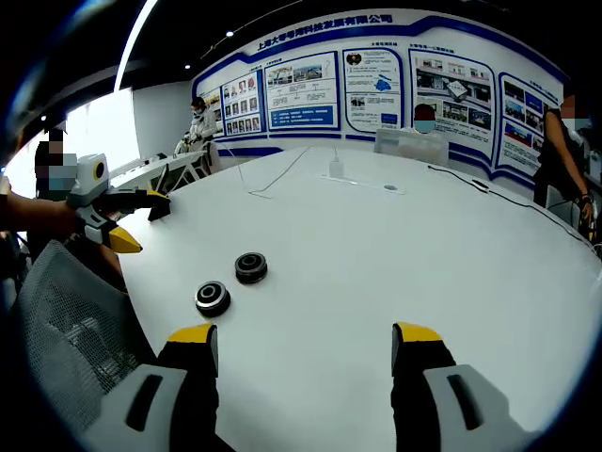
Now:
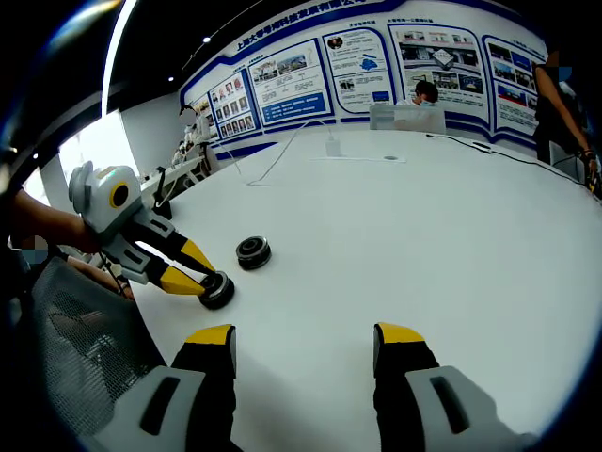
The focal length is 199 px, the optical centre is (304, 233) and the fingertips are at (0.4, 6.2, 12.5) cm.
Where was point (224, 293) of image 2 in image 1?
[221, 304]
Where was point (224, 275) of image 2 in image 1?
[222, 286]
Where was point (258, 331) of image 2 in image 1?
[252, 344]
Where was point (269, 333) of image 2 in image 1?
[262, 347]
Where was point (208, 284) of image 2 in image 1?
[207, 293]
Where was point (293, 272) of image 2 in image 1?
[289, 291]
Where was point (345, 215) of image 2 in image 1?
[343, 242]
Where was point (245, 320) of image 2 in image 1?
[240, 332]
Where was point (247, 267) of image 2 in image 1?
[244, 281]
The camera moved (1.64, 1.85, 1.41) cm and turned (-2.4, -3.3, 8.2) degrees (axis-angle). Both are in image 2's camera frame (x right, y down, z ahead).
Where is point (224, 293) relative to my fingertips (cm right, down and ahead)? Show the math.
Match in image 1: (221, 304)
Lens distortion: noticeable, but triangulation still works here
Corrected for the turn = (221, 304) rotated by (2.4, 3.3, -8.2) degrees = (245, 303)
Disparity in x = 245 − 224 = 21 px
Pixels from centre = 245 − 304 = -59 px
Depth = (focal length × move right − pixels from centre × move ahead) / disparity = (199 × 1.64 − (-59) × 1.41) / 21 = (326.36 − (-83.19)) / 21 = 409.55 / 21 = 19.5 cm
Right of the camera ≈ -8.6 cm
Down from the camera ≈ 6.5 cm
From the fingertips = (right, down, depth) − fingertips = (-8.6, 6.5, 19.5) − (0.4, 6.2, 12.5) = (-9.0, 0.3, 7.0) cm
Would closing now pinch that exact spot? no
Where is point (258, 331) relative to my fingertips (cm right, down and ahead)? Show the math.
Match in image 1: (252, 344)
Lens distortion: noticeable, but triangulation still works here
Corrected for the turn = (252, 344) rotated by (2.4, 3.3, -8.2) degrees = (280, 337)
Disparity in x = 280 − 258 = 22 px
Pixels from centre = 280 − 304 = -24 px
Depth = (focal length × move right − pixels from centre × move ahead) / disparity = (199 × 1.64 − (-24) × 1.41) / 22 = (326.36 − (-33.84)) / 22 = 360.2 / 22 = 16.4 cm
Right of the camera ≈ -4.3 cm
Down from the camera ≈ 9.1 cm
From the fingertips = (right, down, depth) − fingertips = (-4.3, 9.1, 16.4) − (0.4, 6.2, 12.5) = (-4.7, 2.9, 3.9) cm
Would closing now pinch that exact spot? no
